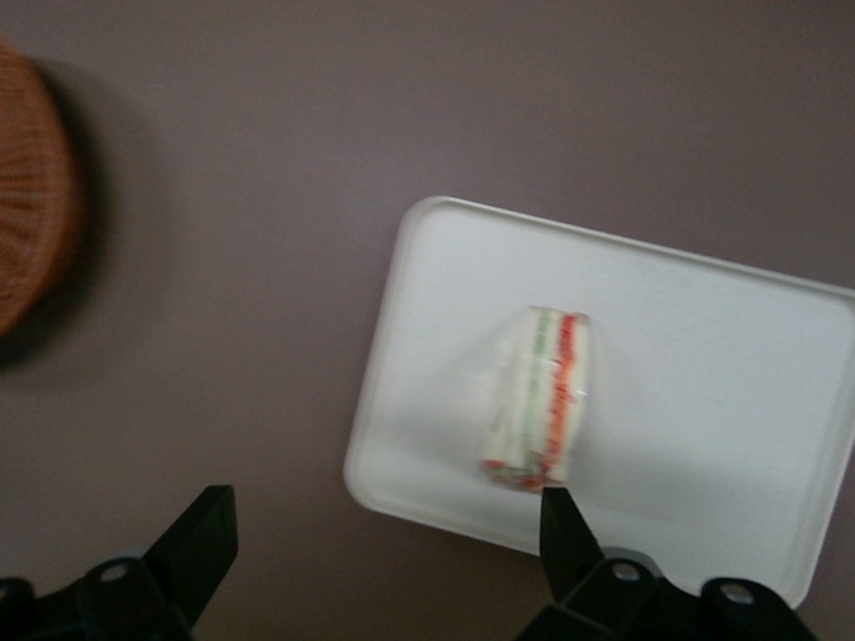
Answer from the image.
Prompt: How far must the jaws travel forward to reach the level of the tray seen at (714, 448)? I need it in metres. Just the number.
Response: 0.236

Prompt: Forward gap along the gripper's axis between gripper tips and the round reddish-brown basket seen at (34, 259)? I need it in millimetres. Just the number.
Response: 295

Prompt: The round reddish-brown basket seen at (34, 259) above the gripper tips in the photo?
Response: yes

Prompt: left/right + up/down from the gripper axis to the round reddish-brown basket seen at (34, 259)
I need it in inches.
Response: 12.9 left, then 2.5 up

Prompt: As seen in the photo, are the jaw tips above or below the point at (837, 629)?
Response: above

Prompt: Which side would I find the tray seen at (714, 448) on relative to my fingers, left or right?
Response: right

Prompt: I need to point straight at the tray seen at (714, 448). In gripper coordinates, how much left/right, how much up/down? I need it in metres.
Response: 0.240 right, then 0.084 down

